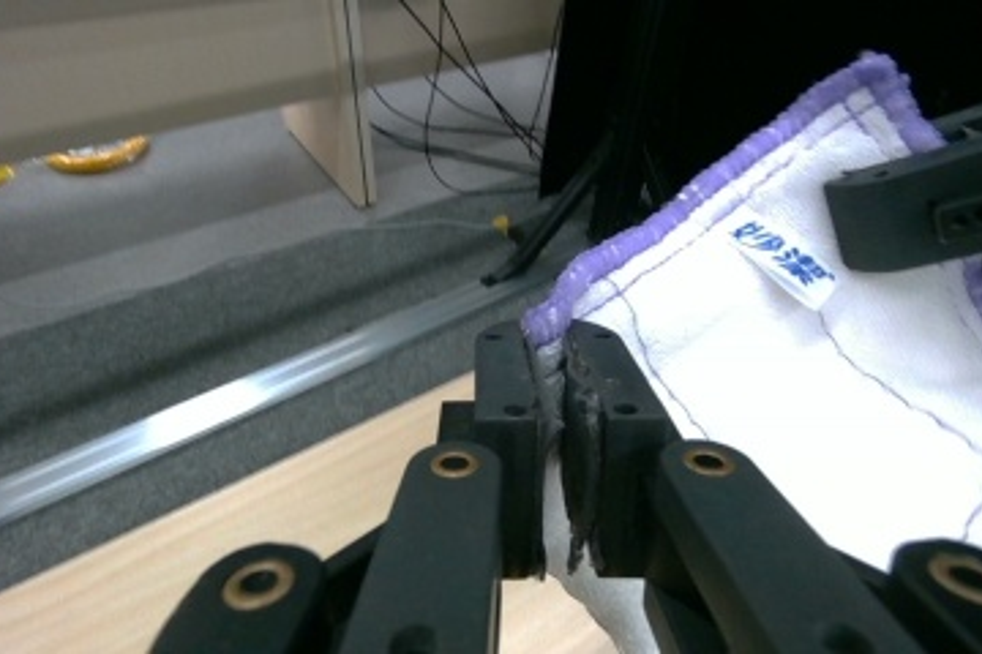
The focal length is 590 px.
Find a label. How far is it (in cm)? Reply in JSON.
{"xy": [770, 246], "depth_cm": 13.4}
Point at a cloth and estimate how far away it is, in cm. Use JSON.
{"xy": [846, 371], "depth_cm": 14.2}
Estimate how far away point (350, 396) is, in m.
1.16
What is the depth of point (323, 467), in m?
0.33
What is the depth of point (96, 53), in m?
1.08
